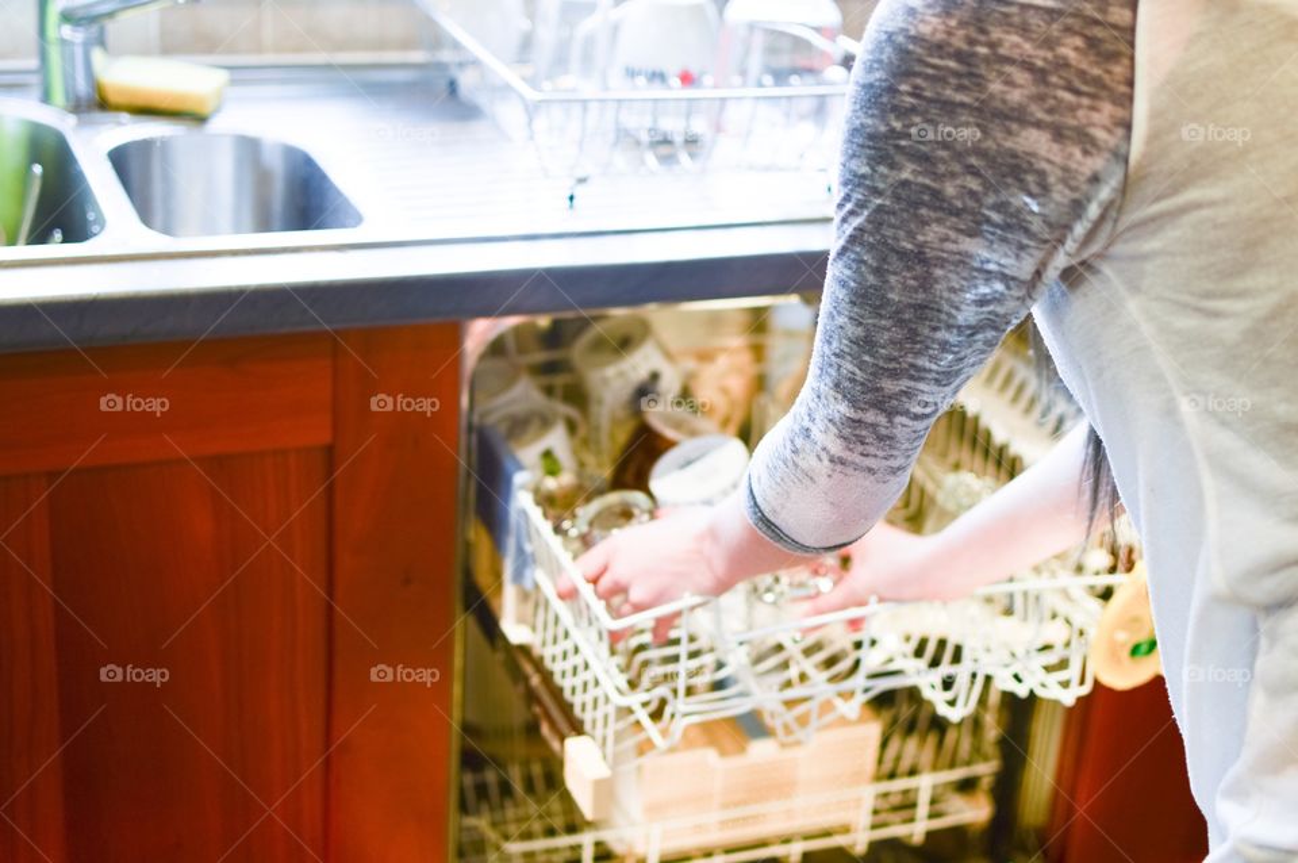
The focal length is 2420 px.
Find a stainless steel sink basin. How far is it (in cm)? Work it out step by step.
Position in the image: (227, 185)
Endpoints: (114, 167), (354, 207)
Span in the image = √((354 − 114)² + (207 − 167)²) = 243 px
Actual span ≈ 21.6 cm
Depth = focal length × actual span / span in the image = 2420 × 21.6 / 243 = 215.1 cm
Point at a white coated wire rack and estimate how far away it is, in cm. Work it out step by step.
Position in the image: (837, 643)
Endpoints: (556, 681), (1108, 562)
Span in the image = √((1108 − 556)² + (681 − 562)²) = 565 px
Actual span ≈ 46.2 cm
Depth = focal length × actual span / span in the image = 2420 × 46.2 / 565 = 197.9 cm
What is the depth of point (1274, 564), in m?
1.39
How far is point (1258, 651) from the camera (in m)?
1.42
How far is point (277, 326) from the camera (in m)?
1.75
